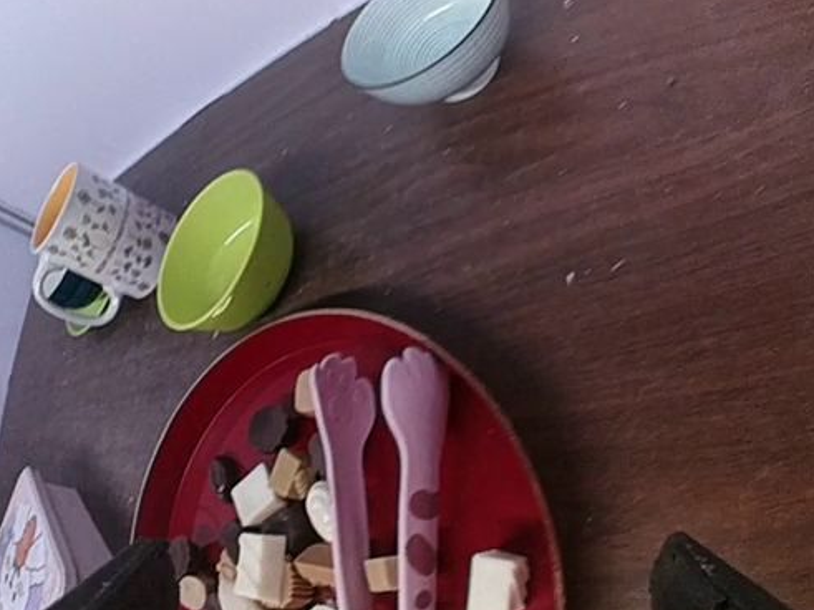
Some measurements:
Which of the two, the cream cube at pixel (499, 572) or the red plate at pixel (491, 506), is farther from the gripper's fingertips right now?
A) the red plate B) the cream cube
A
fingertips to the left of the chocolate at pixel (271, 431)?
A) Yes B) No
B
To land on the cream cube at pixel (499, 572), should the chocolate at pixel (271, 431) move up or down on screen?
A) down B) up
A
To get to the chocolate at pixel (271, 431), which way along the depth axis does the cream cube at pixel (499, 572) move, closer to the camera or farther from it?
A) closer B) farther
B
